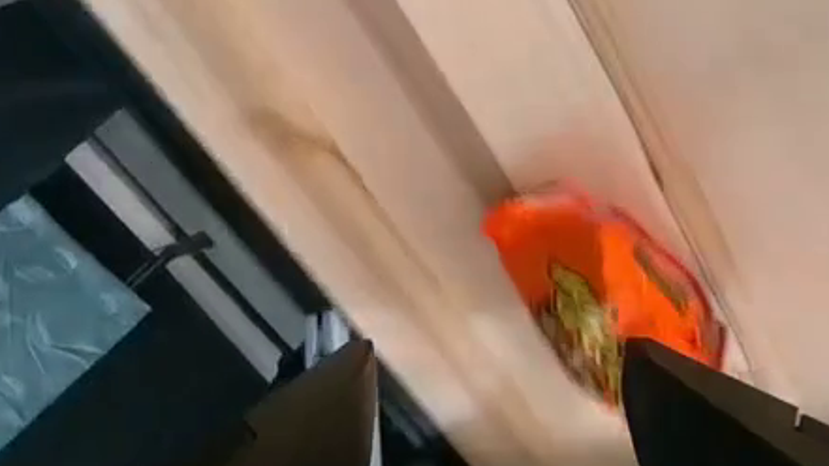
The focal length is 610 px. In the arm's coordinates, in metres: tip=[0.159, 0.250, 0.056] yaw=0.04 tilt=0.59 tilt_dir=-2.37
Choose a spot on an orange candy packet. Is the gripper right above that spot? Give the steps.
Orange candy packet: at (608, 288)
Going straight down, the gripper lands at: (590, 210)
Gap right in the picture ≈ 0.008 m
Gap up in the picture ≈ -0.013 m
Picture right, in the arm's axes = (cos(yaw), sin(yaw)) = (cos(0.04), sin(0.04)) = (0.999, 0.040)
Picture up, in the arm's axes = (-sin(yaw), cos(yaw)) = (-0.040, 0.999)
Move = gap right * picture right + gap up * picture up = 0.008 * (0.999, 0.040) + (-0.013) * (-0.040, 0.999) = (0.009, -0.013) m
New position = tip + move = (0.159, 0.250) + (0.009, -0.013) = (0.168, 0.237) m
Distance to move = sqrt(0.009^2 + (-0.013)^2) = 0.016 m
Lined up (within 0.02 m)? 0.016 < 0.02, so yes
